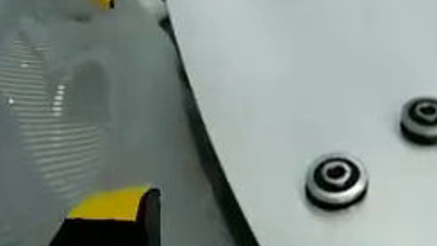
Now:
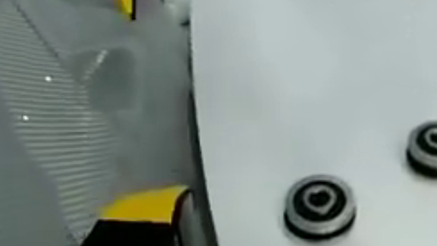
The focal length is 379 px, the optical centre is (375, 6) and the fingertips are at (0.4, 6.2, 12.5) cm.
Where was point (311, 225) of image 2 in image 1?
[330, 196]
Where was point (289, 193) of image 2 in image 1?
[309, 169]
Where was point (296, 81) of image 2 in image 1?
[289, 70]
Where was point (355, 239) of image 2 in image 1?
[370, 207]
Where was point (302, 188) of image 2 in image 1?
[320, 164]
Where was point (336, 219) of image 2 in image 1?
[352, 190]
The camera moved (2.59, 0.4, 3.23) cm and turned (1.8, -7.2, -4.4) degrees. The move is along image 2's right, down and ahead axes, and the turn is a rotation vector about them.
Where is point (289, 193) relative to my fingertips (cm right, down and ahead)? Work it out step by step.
Same point in image 1: (309, 169)
Lens distortion: significant, but it mostly cancels in the depth
With the camera's turn undone = (309, 169) rotated by (-1.8, 7.2, 4.4) degrees = (344, 177)
Disparity in x = 344 − 289 = 55 px
Pixels from centre = 344 − 375 = -31 px
Depth = (focal length × move right − pixels from centre × move ahead) / disparity = (379 × 2.59 − (-31) × 3.23) / 55 = (981.61 − (-100.13)) / 55 = 1081.74 / 55 = 19.7 cm
Right of the camera ≈ -4.9 cm
Down from the camera ≈ 10.9 cm
Offset = (right, down, depth) − fingertips = (-4.9, 10.9, 19.7) − (0.4, 6.2, 12.5) = (-5.3, 4.7, 7.2) cm
Between the fingers? no
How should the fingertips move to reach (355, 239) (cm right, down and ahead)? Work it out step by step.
Same point in image 1: (370, 207)
Lens distortion: significant, but it mostly cancels in the depth
With the camera's turn undone = (370, 207) rotated by (-1.8, 7.2, 4.4) degrees = (402, 224)
Disparity in x = 402 − 355 = 47 px
Pixels from centre = 402 − 375 = 27 px
Depth = (focal length × move right − pixels from centre × move ahead) / disparity = (379 × 2.59 − 27 × 3.23) / 47 = (981.61 − 87.21) / 47 = 894.4 / 47 = 19.0 cm
Right of the camera ≈ -1.1 cm
Down from the camera ≈ 13.5 cm
Offset = (right, down, depth) − fingertips = (-1.1, 13.5, 19.0) − (0.4, 6.2, 12.5) = (-1.5, 7.3, 6.5) cm
Between the fingers? no
